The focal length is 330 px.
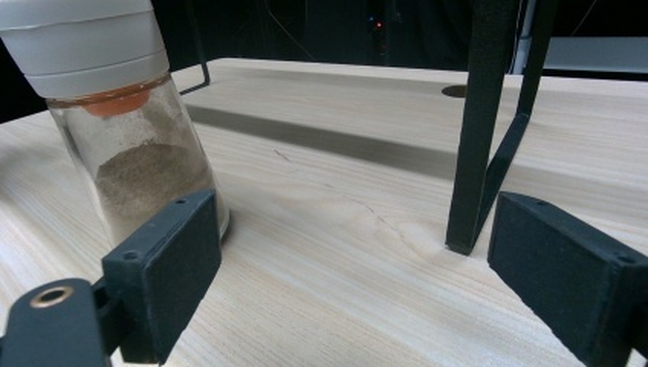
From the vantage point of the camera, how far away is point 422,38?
208.8 centimetres

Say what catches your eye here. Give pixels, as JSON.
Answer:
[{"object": "jar", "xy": [126, 121]}]
